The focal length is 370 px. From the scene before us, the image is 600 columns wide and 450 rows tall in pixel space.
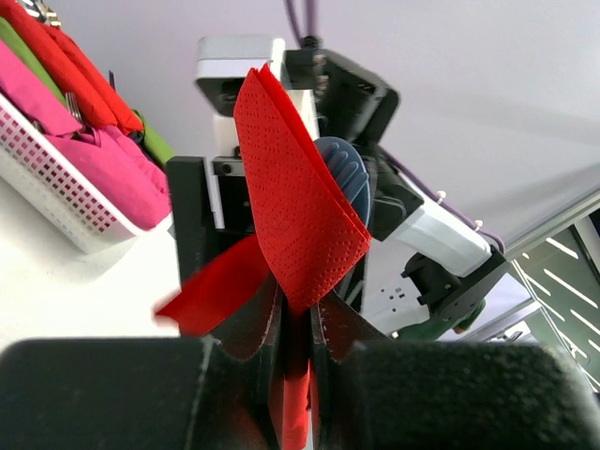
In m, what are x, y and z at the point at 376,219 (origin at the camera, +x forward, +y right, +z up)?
(0.303, 0.061, 0.009)

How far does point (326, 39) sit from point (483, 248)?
1.542 feet

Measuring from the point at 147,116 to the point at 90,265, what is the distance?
0.338m

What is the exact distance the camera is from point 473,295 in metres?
0.473

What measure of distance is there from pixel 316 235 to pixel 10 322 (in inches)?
16.24

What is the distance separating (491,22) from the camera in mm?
660

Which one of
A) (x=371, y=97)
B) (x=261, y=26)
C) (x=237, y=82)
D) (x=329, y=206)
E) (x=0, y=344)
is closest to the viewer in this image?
(x=329, y=206)

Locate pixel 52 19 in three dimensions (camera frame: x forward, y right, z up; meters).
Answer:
(0.538, -0.369, 0.313)

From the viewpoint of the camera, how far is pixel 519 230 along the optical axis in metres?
0.821

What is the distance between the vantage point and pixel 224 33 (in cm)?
66.3

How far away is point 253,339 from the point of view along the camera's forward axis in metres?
0.076

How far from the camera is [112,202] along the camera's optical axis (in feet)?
1.496

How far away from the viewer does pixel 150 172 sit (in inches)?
22.47

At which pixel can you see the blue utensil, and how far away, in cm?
(348, 178), 10.1 cm

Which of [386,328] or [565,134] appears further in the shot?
[565,134]

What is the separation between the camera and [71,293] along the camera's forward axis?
1.477 ft

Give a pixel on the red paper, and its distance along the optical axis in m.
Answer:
(295, 216), 0.098 m

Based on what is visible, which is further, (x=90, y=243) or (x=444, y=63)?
(x=444, y=63)

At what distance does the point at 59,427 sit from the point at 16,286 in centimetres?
46.9
